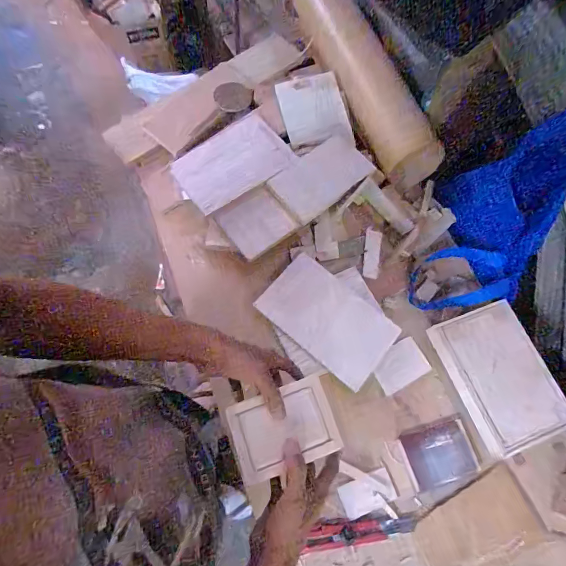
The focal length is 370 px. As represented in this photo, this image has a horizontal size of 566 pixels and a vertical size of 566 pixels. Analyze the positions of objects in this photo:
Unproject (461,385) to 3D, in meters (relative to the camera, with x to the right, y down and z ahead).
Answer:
(0.284, 0.163, 0.582)

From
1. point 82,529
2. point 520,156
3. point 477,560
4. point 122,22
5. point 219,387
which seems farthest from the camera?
point 122,22

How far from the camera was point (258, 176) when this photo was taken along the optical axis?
2.205ft

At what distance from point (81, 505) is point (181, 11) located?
1.79 m

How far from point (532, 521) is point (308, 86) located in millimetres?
845

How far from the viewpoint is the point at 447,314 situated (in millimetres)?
647

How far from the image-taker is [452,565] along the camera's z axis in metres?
0.54

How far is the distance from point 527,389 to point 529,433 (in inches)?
2.67

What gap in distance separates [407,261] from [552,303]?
37.4 cm

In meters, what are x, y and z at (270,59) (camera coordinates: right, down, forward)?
(-0.030, -0.520, 0.853)

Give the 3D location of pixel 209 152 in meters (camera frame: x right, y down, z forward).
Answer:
(-0.136, -0.243, 0.681)

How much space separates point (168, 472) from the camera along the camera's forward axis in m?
0.34

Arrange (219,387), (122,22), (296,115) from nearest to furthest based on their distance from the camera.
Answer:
(219,387)
(296,115)
(122,22)

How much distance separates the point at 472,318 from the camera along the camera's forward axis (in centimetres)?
61.4

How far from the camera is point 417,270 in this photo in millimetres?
676

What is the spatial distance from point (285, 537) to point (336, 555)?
20.5 cm

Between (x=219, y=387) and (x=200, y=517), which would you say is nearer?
(x=200, y=517)

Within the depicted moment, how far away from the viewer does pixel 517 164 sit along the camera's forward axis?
2.098 feet

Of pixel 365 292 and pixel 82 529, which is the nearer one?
pixel 82 529

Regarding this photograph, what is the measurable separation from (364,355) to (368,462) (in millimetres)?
163

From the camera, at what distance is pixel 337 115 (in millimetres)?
734

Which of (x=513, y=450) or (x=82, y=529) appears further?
(x=513, y=450)

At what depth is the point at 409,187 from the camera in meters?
0.74
